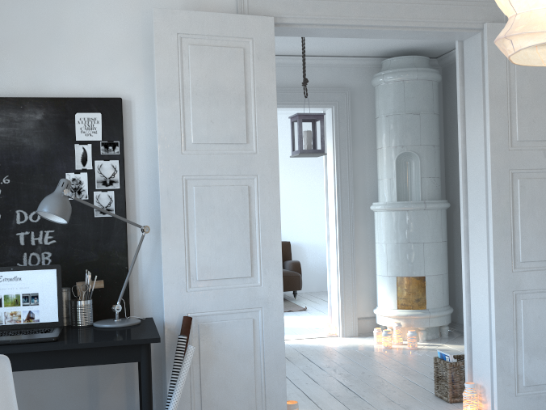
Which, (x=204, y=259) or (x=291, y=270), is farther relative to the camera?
(x=291, y=270)

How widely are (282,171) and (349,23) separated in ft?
23.5

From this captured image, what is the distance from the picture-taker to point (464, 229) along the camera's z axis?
4541 millimetres

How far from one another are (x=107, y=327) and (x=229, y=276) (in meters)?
0.72

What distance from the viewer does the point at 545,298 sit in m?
4.26

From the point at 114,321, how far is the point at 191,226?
629mm

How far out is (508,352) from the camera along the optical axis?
420cm

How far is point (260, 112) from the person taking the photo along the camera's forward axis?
3899 millimetres

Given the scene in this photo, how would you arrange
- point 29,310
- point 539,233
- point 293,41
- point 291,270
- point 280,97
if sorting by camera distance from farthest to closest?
point 291,270 → point 280,97 → point 293,41 → point 539,233 → point 29,310

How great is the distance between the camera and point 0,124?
364cm

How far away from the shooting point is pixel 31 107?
3677 mm

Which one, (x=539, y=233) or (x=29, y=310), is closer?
(x=29, y=310)

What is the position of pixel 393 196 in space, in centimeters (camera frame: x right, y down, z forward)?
(116, -8, 689)

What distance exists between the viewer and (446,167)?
748 centimetres

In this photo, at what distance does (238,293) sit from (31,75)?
1.56m

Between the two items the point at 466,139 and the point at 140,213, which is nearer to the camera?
the point at 140,213

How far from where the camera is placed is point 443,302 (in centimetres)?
685

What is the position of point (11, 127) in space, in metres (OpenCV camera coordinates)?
(-1.32, -0.39, 3.65)

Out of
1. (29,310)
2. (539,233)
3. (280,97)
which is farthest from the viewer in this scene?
(280,97)

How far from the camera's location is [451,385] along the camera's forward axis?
4.73 metres

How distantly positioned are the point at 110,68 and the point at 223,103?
0.63 meters

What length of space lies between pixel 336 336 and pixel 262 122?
3833mm

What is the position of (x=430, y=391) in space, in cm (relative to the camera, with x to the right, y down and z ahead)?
(110, 130, 495)
